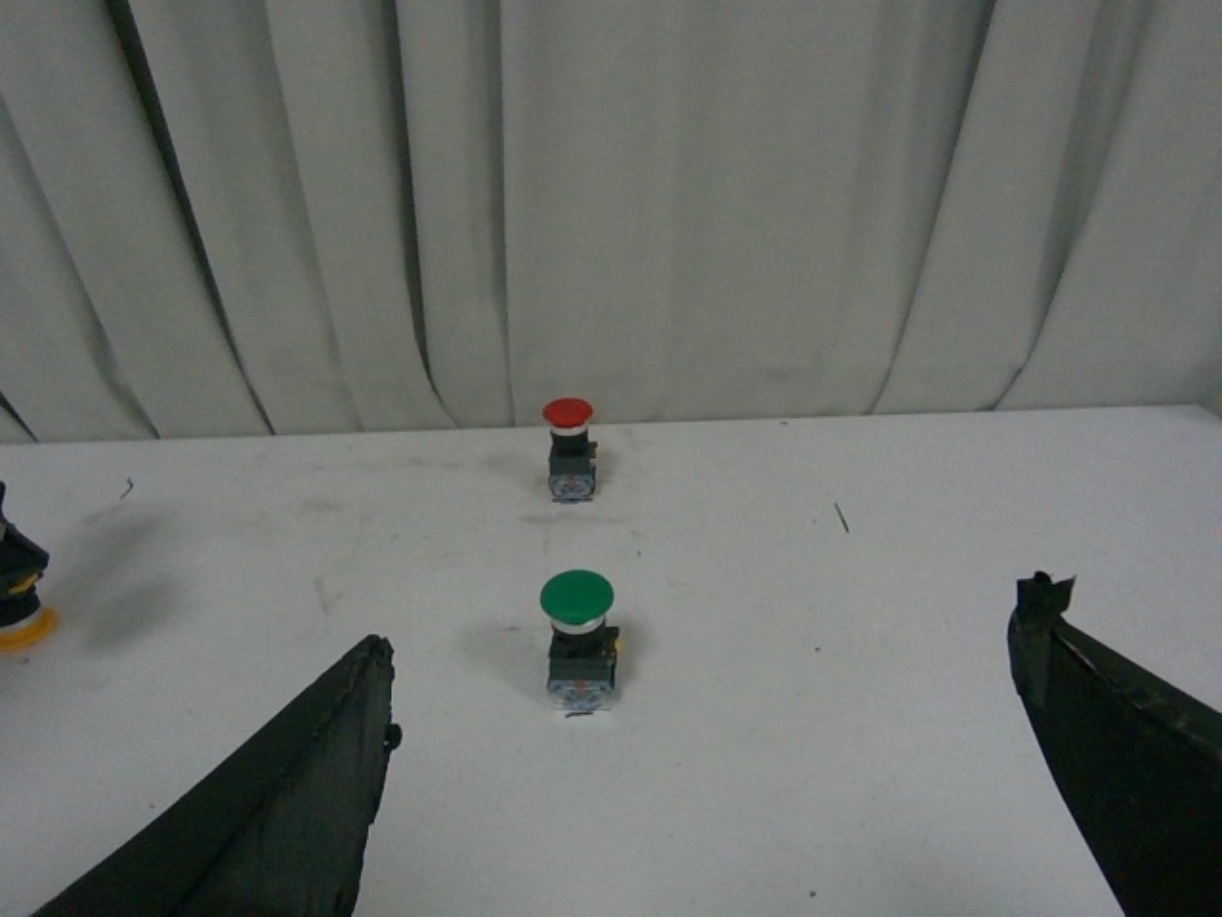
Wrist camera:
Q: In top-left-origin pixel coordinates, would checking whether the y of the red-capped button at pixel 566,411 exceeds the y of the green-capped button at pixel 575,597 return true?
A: No.
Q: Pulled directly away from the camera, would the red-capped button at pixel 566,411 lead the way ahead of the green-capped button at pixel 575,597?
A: Yes.
